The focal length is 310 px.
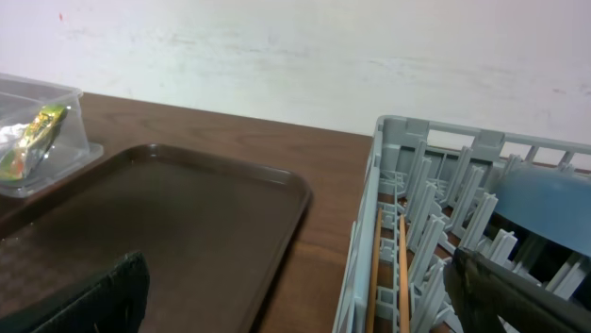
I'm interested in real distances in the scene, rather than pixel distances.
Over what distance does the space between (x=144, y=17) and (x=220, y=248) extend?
521 millimetres

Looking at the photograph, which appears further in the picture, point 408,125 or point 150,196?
point 408,125

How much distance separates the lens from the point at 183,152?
1.577 ft

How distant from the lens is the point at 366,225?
0.710ft

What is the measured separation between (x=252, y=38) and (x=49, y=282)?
18.75 inches

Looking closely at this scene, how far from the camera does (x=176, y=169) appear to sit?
17.88 inches

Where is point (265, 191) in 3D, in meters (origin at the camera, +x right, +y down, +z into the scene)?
(-0.041, 0.034, 0.420)

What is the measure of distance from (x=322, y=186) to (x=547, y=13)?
1.365 feet

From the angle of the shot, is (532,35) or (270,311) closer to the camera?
(270,311)

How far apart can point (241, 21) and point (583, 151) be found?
0.55 metres

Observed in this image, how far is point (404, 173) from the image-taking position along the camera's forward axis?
450 mm

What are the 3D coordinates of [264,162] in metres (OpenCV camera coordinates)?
(-0.050, -0.006, 0.489)

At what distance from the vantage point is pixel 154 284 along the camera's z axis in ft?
0.92

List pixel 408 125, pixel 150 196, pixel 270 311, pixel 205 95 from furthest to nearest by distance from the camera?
1. pixel 205 95
2. pixel 408 125
3. pixel 150 196
4. pixel 270 311

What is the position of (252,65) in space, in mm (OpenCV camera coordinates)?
(-84, -197, 593)

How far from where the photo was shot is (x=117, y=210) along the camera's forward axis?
36.5 cm

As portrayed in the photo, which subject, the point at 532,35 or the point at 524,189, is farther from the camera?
the point at 532,35

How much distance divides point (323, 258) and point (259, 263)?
0.222ft

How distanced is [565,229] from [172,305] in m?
0.32

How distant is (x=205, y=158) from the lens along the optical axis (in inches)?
18.56

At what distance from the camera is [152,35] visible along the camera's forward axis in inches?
24.16

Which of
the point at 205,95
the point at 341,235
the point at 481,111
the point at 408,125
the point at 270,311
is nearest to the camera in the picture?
the point at 270,311

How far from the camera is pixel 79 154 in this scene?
0.45 m
